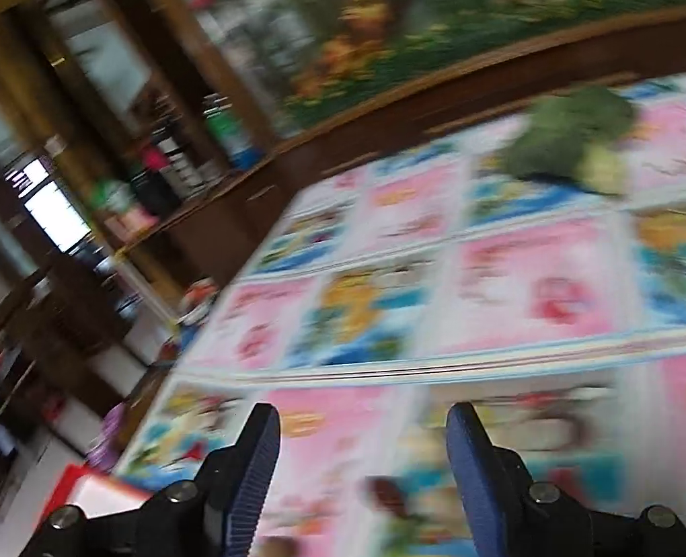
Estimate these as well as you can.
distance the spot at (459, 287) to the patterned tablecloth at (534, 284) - 6.3 cm
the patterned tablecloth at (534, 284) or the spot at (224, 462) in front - the spot at (224, 462)
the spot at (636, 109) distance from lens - 26.9 cm
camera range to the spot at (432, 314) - 30.7 cm
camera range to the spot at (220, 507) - 7.0 cm
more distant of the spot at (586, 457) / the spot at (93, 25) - the spot at (93, 25)
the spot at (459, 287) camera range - 31.5 cm
